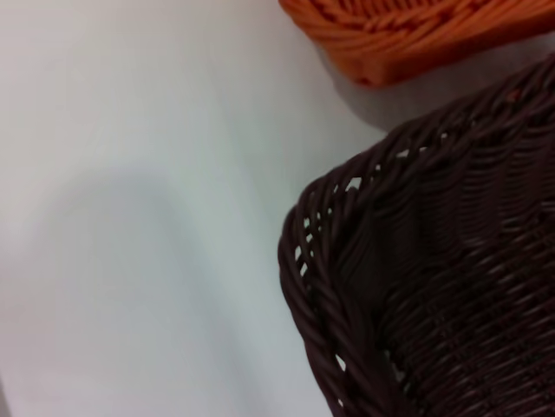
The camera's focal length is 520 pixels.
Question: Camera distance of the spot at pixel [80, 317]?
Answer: 25.5 centimeters

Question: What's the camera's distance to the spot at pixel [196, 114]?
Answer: 27.9 centimeters

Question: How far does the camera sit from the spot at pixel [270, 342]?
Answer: 25.3 centimeters

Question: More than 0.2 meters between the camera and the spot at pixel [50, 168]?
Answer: yes

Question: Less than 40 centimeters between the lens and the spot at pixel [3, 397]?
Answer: yes

